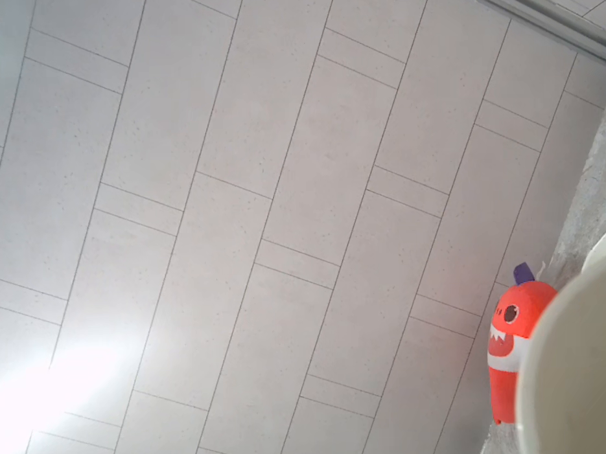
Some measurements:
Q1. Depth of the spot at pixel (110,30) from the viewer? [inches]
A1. The depth is 27.8 inches.

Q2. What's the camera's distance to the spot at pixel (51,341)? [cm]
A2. Its depth is about 74.0 centimetres.

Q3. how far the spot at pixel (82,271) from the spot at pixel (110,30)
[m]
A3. Somewhere around 0.331 metres.

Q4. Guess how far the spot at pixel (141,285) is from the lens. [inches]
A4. 28.7 inches from the camera.

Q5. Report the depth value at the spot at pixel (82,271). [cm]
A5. Looks like 73.0 centimetres.

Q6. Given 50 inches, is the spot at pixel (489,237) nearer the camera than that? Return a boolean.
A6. true

